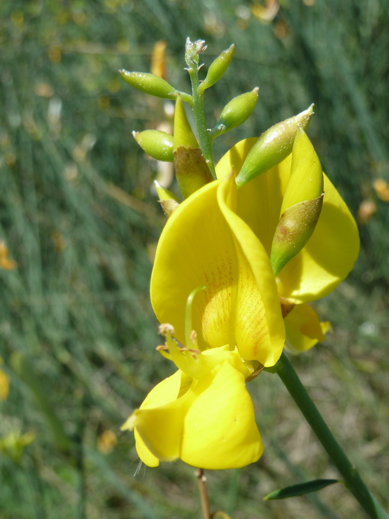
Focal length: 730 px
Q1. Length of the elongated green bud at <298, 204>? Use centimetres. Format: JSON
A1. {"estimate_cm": 1.6}

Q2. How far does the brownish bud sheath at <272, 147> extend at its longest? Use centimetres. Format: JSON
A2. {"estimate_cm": 1.2}

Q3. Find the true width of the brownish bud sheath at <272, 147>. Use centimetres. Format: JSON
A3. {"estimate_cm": 0.4}

